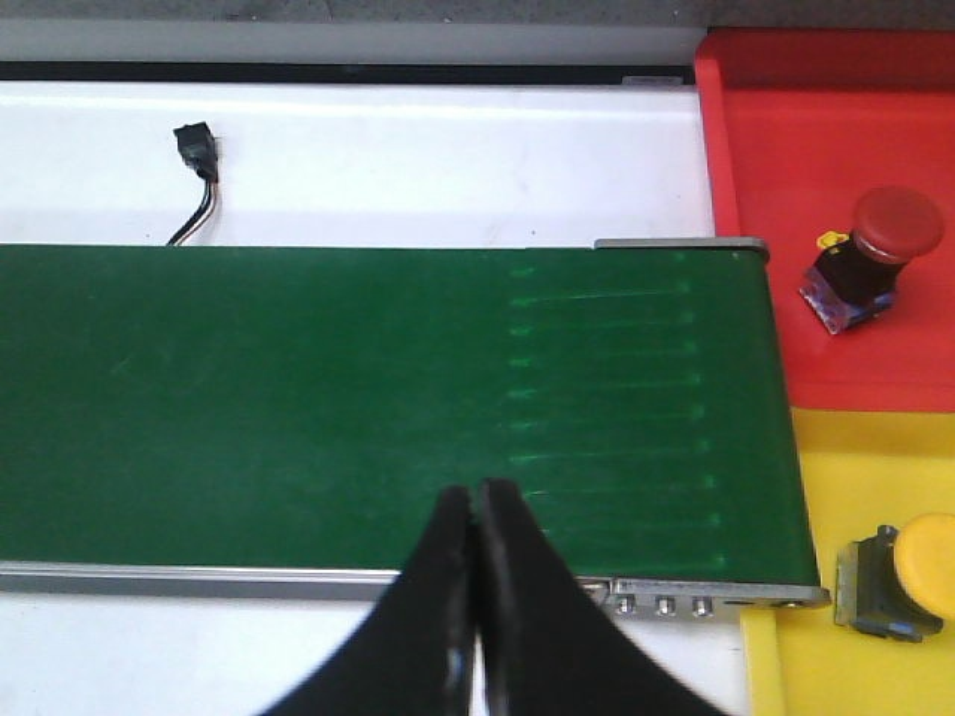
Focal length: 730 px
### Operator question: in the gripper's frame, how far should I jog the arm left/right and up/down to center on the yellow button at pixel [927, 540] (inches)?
In the tool frame, pointing the fingers straight at the yellow button at pixel [927, 540] calls for a shift of 6.3 in to the right and 3.6 in down.

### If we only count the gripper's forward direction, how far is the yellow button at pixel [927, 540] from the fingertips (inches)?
About 5.1 in along the axis.

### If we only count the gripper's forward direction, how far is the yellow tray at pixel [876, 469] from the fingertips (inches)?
About 8.5 in along the axis.

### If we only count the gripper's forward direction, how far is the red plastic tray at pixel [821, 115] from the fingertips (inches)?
About 15.0 in along the axis.

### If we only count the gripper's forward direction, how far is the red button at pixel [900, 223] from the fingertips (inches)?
About 9.1 in along the axis.

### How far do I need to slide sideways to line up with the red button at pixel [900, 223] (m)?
Roughly 0.186 m to the right for the red button at pixel [900, 223].

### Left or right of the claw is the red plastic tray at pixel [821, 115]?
The red plastic tray at pixel [821, 115]? right.

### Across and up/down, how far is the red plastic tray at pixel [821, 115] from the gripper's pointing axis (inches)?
The alignment correction needed for the red plastic tray at pixel [821, 115] in the tool frame is 8.3 in to the right and 1.6 in up.

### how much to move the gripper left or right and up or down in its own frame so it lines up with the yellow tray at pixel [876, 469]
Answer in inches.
In the gripper's frame, pointing the fingers straight at the yellow tray at pixel [876, 469] calls for a shift of 7.4 in to the right and 4.4 in down.

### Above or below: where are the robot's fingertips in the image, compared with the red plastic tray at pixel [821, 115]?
The robot's fingertips appear below the red plastic tray at pixel [821, 115] in the image.

